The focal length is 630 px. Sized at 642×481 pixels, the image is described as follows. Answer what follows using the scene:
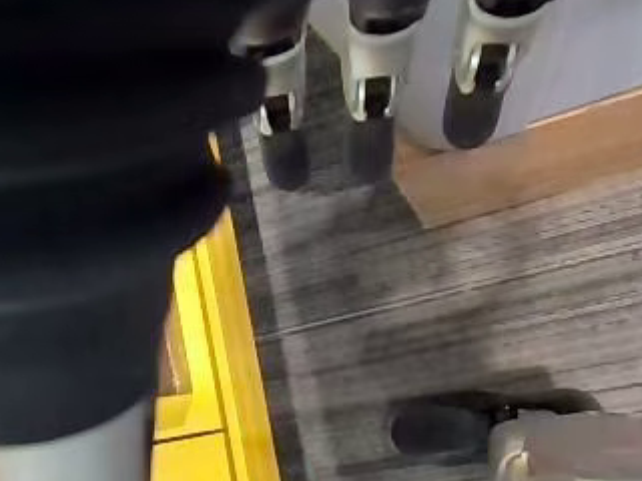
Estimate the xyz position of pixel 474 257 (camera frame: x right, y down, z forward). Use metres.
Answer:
(0.155, 0.020, 0.673)

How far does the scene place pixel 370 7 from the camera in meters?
0.150

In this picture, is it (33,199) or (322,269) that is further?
(322,269)

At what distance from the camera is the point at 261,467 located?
44.2cm

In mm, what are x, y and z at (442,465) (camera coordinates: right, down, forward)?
(127, 236, 655)

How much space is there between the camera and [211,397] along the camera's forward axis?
1.359 ft

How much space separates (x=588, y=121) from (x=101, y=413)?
451 mm

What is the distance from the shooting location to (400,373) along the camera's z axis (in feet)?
2.221

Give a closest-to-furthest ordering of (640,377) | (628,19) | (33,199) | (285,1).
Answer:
(33,199) < (285,1) < (628,19) < (640,377)

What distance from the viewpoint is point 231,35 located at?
0.069m

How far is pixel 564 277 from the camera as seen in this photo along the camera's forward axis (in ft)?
2.142

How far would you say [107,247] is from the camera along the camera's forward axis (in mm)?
56

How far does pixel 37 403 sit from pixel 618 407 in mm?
664

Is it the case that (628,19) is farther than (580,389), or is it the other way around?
(580,389)

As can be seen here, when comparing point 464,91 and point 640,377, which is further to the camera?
point 640,377

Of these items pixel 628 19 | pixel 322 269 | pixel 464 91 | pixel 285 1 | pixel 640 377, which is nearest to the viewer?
pixel 285 1

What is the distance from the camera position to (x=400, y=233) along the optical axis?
692mm

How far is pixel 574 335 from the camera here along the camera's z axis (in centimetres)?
64.4

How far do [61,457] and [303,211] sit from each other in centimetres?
65.9

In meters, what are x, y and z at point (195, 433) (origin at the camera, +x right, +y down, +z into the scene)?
(-0.086, 0.133, 0.416)

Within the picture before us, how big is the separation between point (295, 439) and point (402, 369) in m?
0.144

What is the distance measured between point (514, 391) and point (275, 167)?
1.708ft
